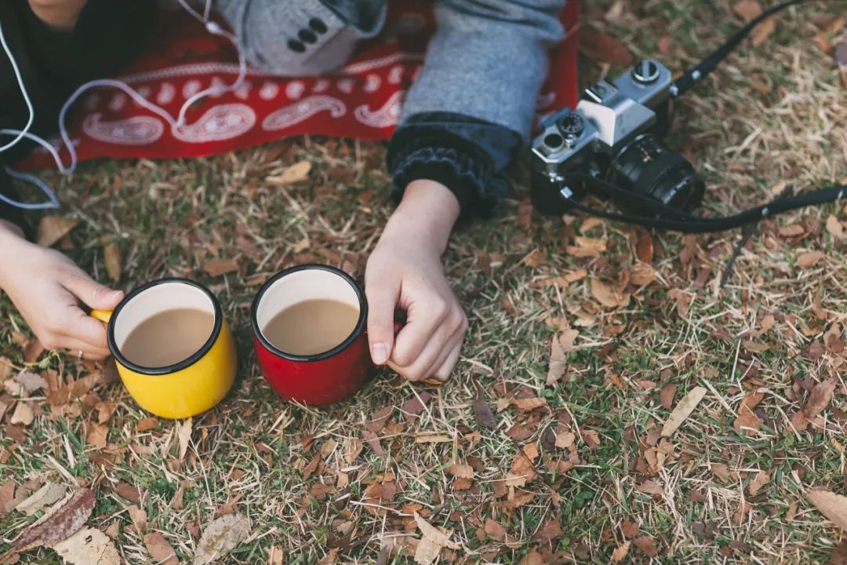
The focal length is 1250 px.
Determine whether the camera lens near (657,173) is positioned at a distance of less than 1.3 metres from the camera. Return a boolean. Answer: True
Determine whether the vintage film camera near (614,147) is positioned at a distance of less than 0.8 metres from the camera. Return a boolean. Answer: False
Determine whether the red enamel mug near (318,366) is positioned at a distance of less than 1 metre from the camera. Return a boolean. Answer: True
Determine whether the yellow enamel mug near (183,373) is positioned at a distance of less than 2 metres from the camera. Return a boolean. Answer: True
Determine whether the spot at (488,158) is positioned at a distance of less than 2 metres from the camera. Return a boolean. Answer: True
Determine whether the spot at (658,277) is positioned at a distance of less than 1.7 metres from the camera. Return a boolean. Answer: True
